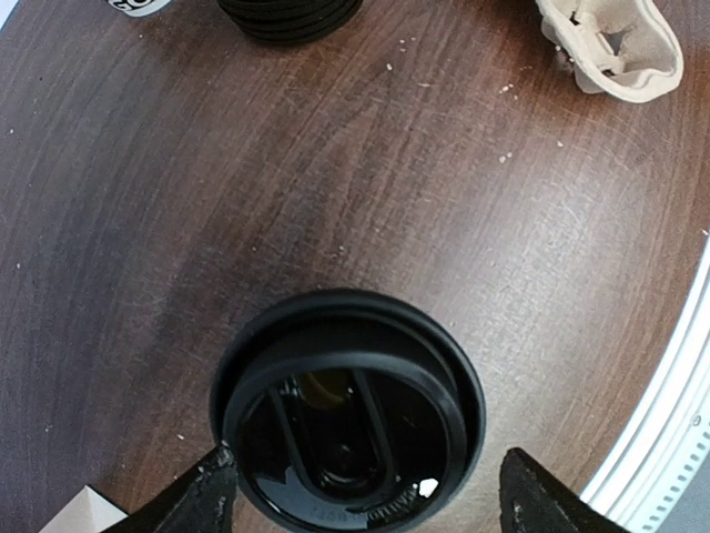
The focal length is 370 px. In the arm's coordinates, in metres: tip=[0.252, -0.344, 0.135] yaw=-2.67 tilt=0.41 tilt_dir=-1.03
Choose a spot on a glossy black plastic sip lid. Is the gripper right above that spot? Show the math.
Glossy black plastic sip lid: pixel (348, 410)
Spot straight below the gripper: (369, 464)
Error right in the image ≈ -0.007 m
Error up in the image ≈ 0.016 m
Image right, in the arm's axes = (cos(yaw), sin(yaw)) = (cos(-2.67), sin(-2.67)) = (-0.891, -0.454)
Image up, in the arm's axes = (-sin(yaw), cos(yaw)) = (0.454, -0.891)
Move = error right × image right + error up × image up = -0.007 × (-0.891, -0.454) + 0.016 × (0.454, -0.891) = (0.014, -0.011) m
Target = tip + move = (0.252, -0.344) + (0.014, -0.011) = (0.266, -0.355) m
Distance to move = √(0.014² + (-0.011)²) = 0.018 m
Lined up (within 0.02 m)? 0.018 < 0.02, so yes
